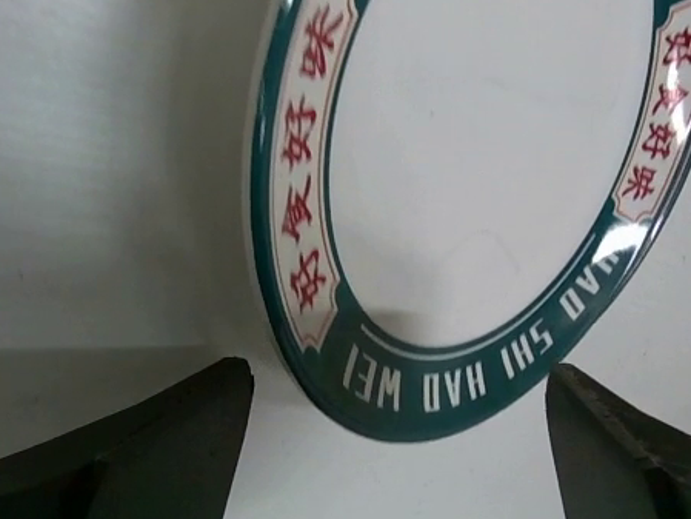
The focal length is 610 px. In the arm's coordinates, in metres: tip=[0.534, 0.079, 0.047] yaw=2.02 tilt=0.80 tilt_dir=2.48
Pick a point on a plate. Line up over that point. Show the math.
Plate: pixel (485, 102)
Going straight down, the gripper lands at: (359, 346)
Error right in the picture ~ 0.055 m
Error up in the picture ~ 0.052 m
Picture right, in the arm's axes = (cos(yaw), sin(yaw)) = (cos(2.02), sin(2.02)) = (-0.434, 0.901)
Picture up, in the arm's axes = (-sin(yaw), cos(yaw)) = (-0.901, -0.434)
Move = error right * picture right + error up * picture up = 0.055 * (-0.434, 0.901) + 0.052 * (-0.901, -0.434) = (-0.071, 0.027) m
New position = tip + move = (0.534, 0.079) + (-0.071, 0.027) = (0.463, 0.106) m
Length of the move = sqrt((-0.071)**2 + 0.027**2) = 0.076 m
Already lined up (within 0.02 m)? 0.076 >= 0.02, so no
